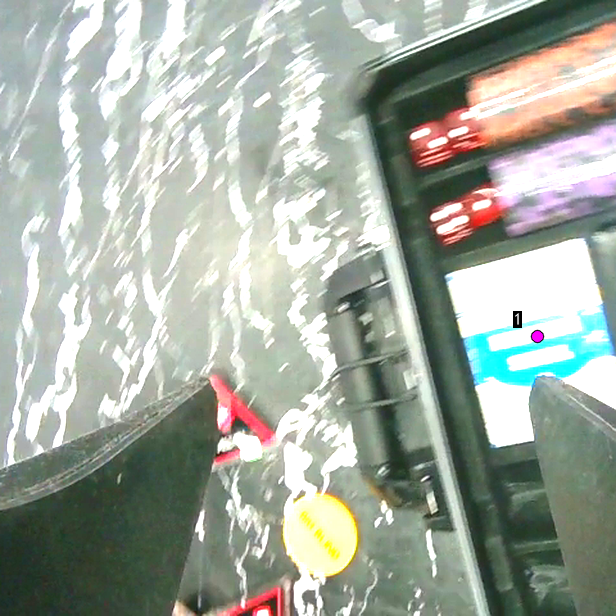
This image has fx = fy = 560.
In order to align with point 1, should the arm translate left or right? right
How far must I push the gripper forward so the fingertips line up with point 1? 8.3 centimetres
